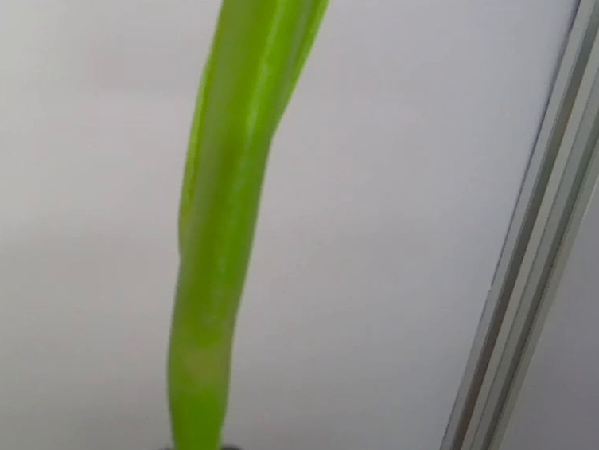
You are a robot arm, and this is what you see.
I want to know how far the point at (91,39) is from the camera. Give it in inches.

11.1in

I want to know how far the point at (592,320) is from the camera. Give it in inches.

17.7in

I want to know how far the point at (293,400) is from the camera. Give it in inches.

17.7in

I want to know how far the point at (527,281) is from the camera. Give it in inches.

18.1in

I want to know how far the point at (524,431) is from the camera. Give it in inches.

19.7in

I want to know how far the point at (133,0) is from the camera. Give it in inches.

11.1in

